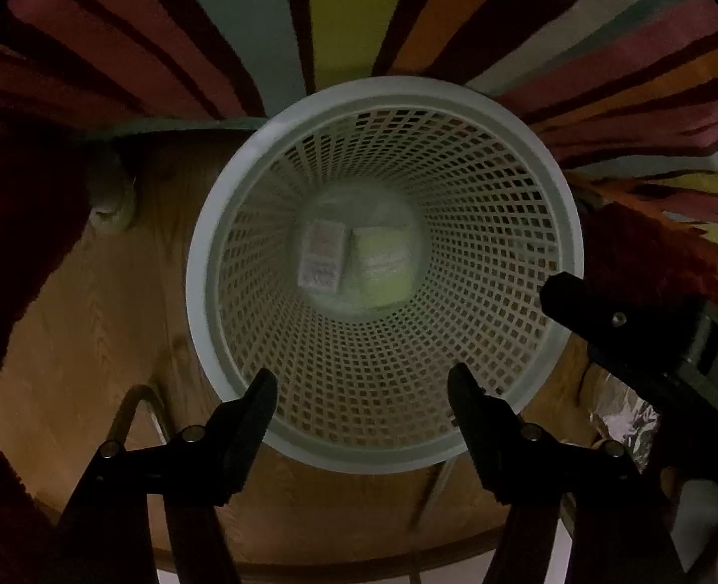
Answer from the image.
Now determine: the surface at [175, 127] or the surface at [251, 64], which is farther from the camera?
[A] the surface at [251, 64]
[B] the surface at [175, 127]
[B]
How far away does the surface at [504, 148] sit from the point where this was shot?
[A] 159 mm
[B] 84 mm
[A]
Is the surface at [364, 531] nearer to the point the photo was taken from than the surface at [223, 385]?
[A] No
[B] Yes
[A]
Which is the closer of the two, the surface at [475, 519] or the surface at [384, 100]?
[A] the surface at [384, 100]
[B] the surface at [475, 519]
[A]
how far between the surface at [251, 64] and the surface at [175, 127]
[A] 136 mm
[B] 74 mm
[A]
